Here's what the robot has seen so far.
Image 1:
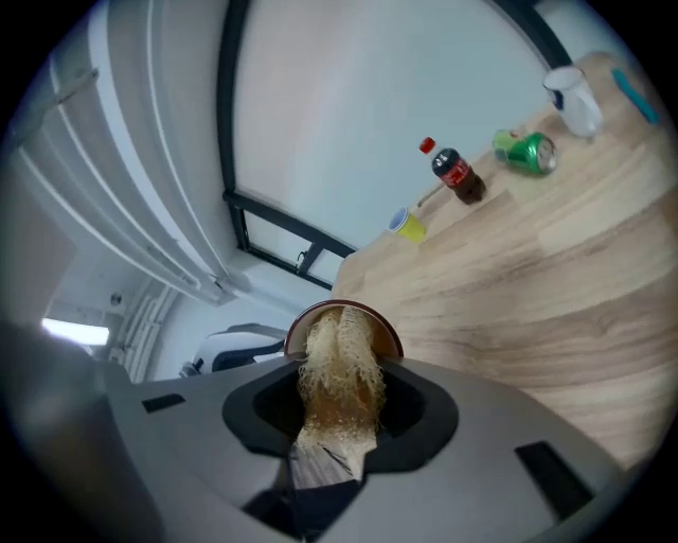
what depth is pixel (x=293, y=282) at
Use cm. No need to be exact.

203

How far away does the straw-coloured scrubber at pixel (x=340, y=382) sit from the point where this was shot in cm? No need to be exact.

7

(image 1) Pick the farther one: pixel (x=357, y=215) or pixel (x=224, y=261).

pixel (x=224, y=261)

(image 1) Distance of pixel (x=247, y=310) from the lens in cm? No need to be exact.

239

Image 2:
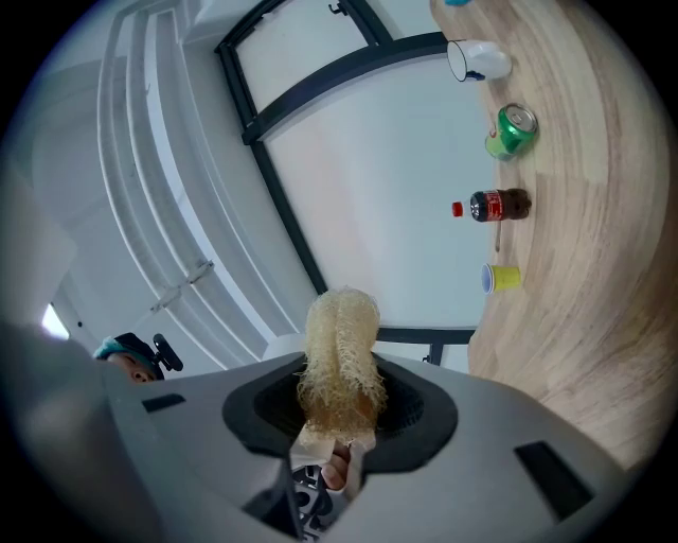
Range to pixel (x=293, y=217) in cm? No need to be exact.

102

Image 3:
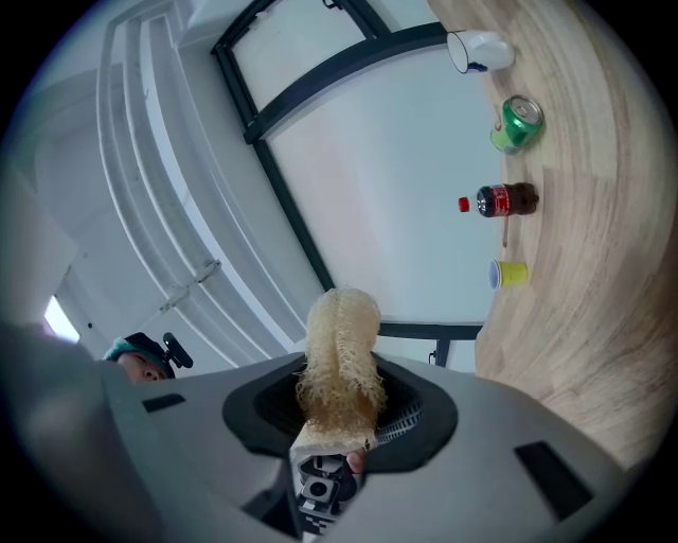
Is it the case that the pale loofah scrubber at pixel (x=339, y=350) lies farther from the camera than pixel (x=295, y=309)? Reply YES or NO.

NO

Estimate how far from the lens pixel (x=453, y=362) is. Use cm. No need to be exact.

125

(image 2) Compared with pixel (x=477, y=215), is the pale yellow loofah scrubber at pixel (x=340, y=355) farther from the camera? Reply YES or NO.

NO

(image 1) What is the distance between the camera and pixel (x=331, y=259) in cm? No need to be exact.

159

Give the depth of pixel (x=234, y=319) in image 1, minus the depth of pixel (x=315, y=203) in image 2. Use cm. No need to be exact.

137

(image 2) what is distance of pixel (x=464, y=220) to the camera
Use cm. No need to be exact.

65

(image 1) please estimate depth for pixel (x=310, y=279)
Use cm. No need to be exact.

207

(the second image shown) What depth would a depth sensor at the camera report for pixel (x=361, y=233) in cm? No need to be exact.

92

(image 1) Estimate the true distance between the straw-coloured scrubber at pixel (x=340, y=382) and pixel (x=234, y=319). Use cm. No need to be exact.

291

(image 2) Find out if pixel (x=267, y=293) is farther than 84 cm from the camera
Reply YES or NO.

YES

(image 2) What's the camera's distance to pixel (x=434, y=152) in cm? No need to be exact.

54

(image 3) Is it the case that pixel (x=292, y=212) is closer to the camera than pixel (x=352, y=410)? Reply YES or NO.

NO

